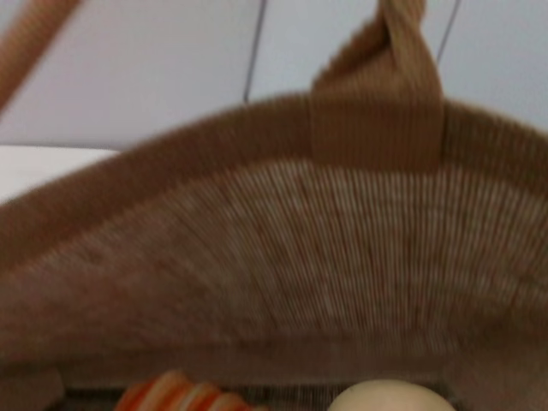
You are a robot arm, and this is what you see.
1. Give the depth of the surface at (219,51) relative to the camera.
~707 millimetres
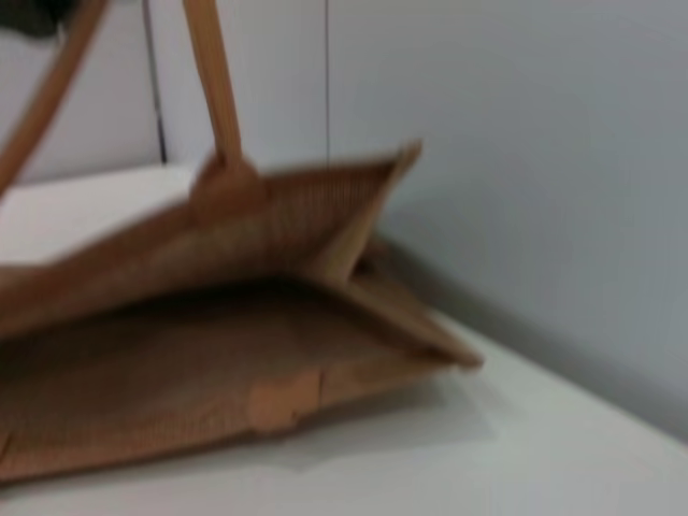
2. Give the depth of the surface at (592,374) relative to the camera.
~472 millimetres
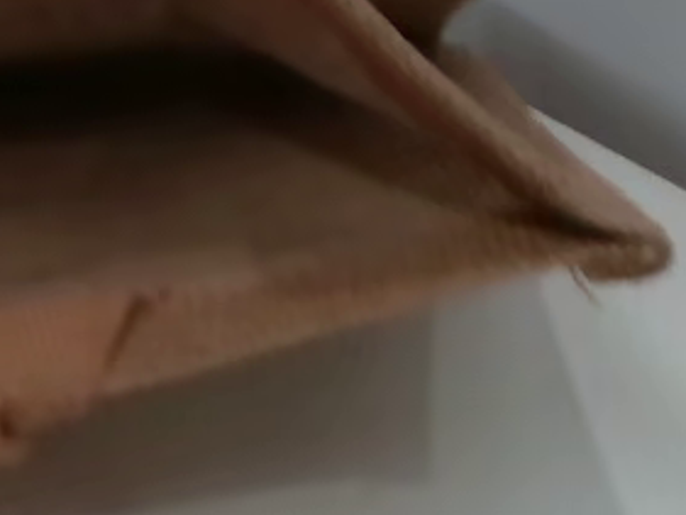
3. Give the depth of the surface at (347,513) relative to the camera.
~298 millimetres
